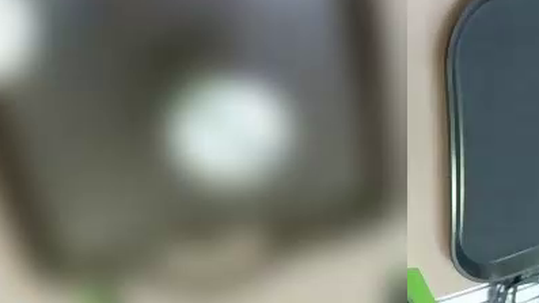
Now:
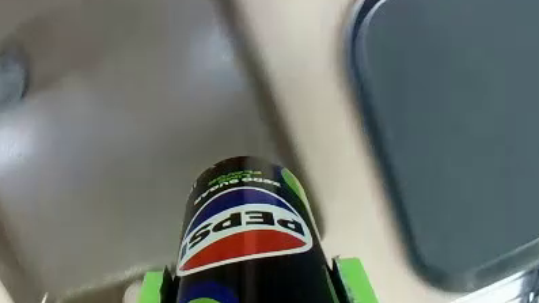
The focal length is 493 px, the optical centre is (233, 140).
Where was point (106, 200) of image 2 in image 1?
[161, 157]
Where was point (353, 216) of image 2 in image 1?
[411, 202]
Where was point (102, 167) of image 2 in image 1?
[165, 120]
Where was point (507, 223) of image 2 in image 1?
[531, 224]
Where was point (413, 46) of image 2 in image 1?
[502, 52]
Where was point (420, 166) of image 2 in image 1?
[480, 163]
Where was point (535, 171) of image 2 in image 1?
out of view
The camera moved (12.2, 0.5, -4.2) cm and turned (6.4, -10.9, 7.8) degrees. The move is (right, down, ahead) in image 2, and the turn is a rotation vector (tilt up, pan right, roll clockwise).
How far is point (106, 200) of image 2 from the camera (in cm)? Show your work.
In image 1: (161, 157)
Lens distortion: small
Corrected for the turn = (161, 157) rotated by (-6.4, 10.9, -7.8) degrees = (262, 215)
Parallax in x = 262 - 106 = 156 px
Pixels from centre = 262 - 233 = 29 px
Depth = (focal length * move right - pixels from centre * move ahead) / parallax = (493 * 12.2 - 29 * (-4.2)) / 156 = (6014.6 - (-121.8)) / 156 = 6136.4 / 156 = 39.3 cm
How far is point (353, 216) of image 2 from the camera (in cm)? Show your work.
In image 1: (411, 202)
Lens distortion: too large to triangulate
Depth by eye: about 37.3 cm
